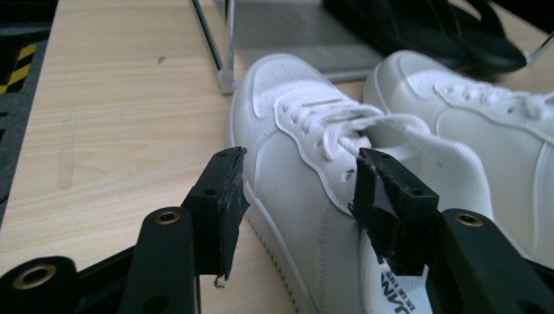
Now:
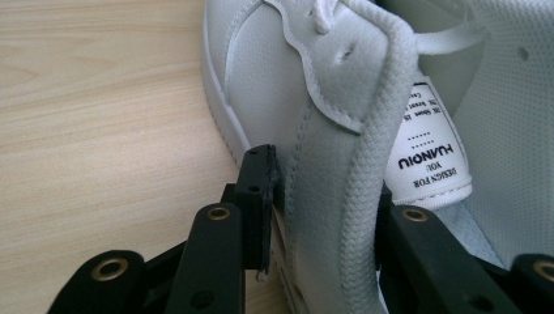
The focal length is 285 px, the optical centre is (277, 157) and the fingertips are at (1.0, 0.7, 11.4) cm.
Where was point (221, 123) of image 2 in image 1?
[251, 213]
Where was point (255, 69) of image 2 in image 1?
[277, 174]
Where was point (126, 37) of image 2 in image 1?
[171, 142]
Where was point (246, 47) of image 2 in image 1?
[270, 159]
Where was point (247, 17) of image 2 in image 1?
[268, 139]
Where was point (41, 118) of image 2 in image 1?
[109, 206]
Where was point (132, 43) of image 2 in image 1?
[176, 147]
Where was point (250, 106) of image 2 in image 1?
[277, 201]
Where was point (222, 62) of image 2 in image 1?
[252, 168]
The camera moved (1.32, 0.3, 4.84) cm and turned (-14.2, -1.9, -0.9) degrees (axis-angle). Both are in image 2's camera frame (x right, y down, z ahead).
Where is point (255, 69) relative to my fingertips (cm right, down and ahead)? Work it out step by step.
Match in image 1: (277, 174)
Lens distortion: small
With the camera's turn undone = (277, 174) rotated by (14.2, 1.9, 0.9) degrees = (287, 103)
Parallax in y = 103 − 69 = 34 px
Pixels from centre = 103 − 157 = -54 px
Depth = (focal length × move down − pixels from centre × move ahead) / parallax = (285 × 0.3 − (-54) × 4.84) / 34 = (85.5 − (-261.36)) / 34 = 346.86 / 34 = 10.2 cm
Right of the camera = (x − centre x) × depth / focal length = (255 − 277) × 10.2 / 285 = -0.8 cm
Down from the camera = (y − centre y) × depth / focal length = (69 − 157) × 10.2 / 285 = -3.1 cm
Offset = (right, down, depth) − fingertips = (-0.8, -3.1, 10.2) − (1.0, 0.7, 11.4) = (-1.8, -3.8, -1.2) cm
Is that point where the fingertips would close? no
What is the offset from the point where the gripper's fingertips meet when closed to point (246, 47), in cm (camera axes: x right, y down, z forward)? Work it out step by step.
Match in image 1: (270, 159)
Lens distortion: small
With the camera's turn undone = (270, 159) rotated by (14.2, 1.9, 0.9) degrees = (280, 87)
Parallax in y = 87 − 47 = 40 px
Pixels from centre = 87 − 157 = -70 px
Depth = (focal length × move down − pixels from centre × move ahead) / parallax = (285 × 0.3 − (-70) × 4.84) / 40 = (85.5 − (-338.8)) / 40 = 424.3 / 40 = 10.6 cm
Right of the camera = (x − centre x) × depth / focal length = (246 − 277) × 10.6 / 285 = -1.2 cm
Down from the camera = (y − centre y) × depth / focal length = (47 − 157) × 10.6 / 285 = -4.1 cm
Offset = (right, down, depth) − fingertips = (-1.2, -4.1, 10.6) − (1.0, 0.7, 11.4) = (-2.2, -4.8, -0.8) cm
Is that point where the fingertips would close? no
